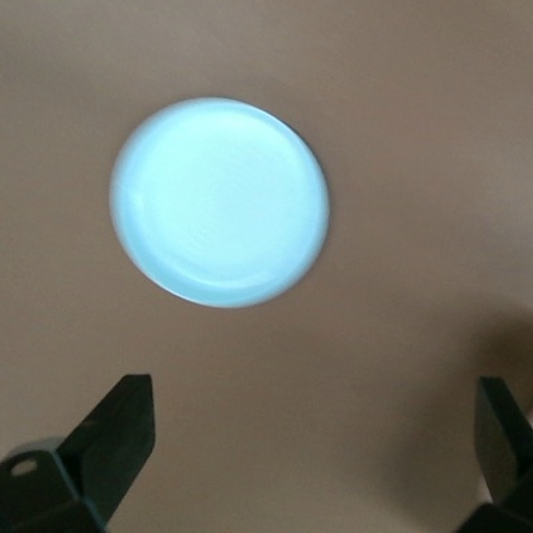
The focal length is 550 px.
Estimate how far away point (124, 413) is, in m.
0.131
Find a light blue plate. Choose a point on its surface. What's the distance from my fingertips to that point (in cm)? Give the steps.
Where the fingertips would meet: pixel (314, 407), depth: about 16.4 cm
Light blue plate: pixel (220, 195), depth: about 49.9 cm
Ahead = object depth - fingertip depth = 49.9 - 16.4 = 33.5 cm
Right of the fingertips: about -10.6 cm
Down from the fingertips: about -6.7 cm
Total distance = sqrt(ahead^2 + right^2 + down^2) = sqrt(33.5^2 + (-10.6)^2 + (-6.7)^2) = 35.8 cm
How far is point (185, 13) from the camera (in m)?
0.480
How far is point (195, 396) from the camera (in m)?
0.532
